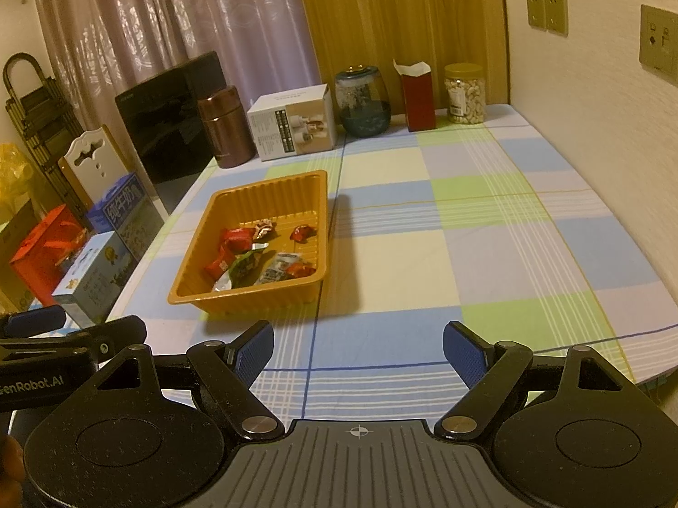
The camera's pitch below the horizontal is 40°.
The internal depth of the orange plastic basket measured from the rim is 6.4 cm.
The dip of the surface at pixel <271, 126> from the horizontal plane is 88°.
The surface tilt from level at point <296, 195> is 76°.
